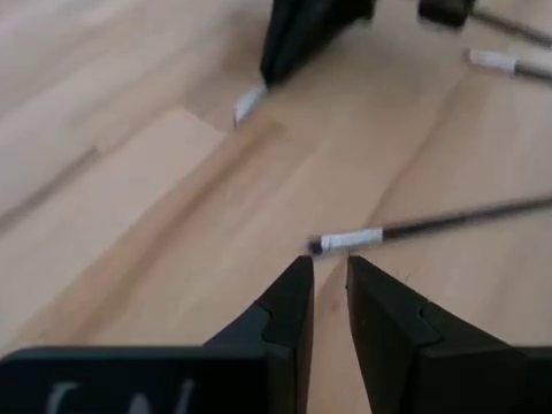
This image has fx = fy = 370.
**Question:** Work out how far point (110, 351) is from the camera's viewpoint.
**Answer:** The depth is 1.5 inches.

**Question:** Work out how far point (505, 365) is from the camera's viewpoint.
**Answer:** The depth is 1.4 inches.

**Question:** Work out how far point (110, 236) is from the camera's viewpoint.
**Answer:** The depth is 7.1 inches.

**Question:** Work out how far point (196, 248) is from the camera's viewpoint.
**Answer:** The depth is 7.0 inches.

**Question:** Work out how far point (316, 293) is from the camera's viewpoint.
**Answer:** The depth is 6.5 inches.

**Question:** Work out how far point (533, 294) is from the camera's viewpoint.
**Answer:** The depth is 6.5 inches.

